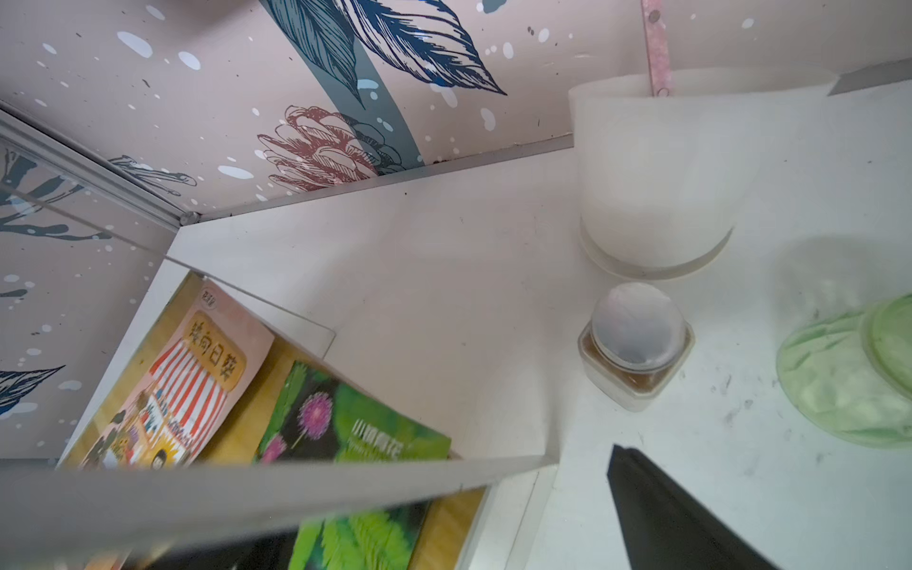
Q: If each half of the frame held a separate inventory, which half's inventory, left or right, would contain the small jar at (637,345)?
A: right
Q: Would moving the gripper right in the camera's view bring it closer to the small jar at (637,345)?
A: yes
